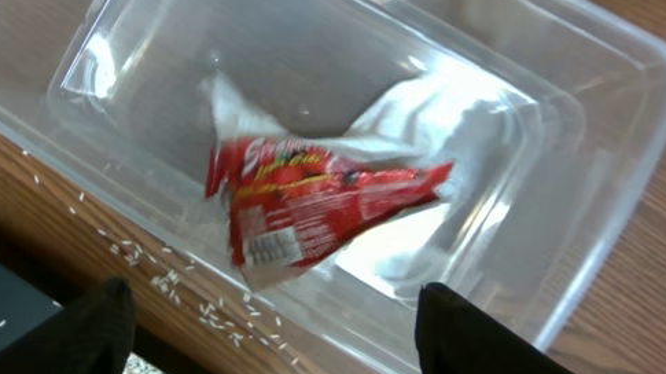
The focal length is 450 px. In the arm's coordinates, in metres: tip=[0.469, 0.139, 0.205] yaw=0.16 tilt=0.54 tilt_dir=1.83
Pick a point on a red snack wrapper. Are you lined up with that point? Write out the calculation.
Red snack wrapper: at (290, 190)
Going straight down, the gripper lands at: (294, 219)
Offset right in the picture ≈ -0.001 m
Offset up in the picture ≈ 0.021 m
Picture right, in the arm's axes = (cos(yaw), sin(yaw)) = (cos(0.16), sin(0.16)) = (0.987, 0.159)
Picture up, in the arm's axes = (-sin(yaw), cos(yaw)) = (-0.159, 0.987)
Move = offset right × picture right + offset up × picture up = -0.001 × (0.987, 0.159) + 0.021 × (-0.159, 0.987) = (-0.004, 0.021) m
Goal = tip + move = (0.469, 0.139) + (-0.004, 0.021) = (0.465, 0.160) m
Length of the move = √((-0.004)² + 0.021²) = 0.021 m
Lined up (within 0.02 m)? 0.021 ≥ 0.02, so no
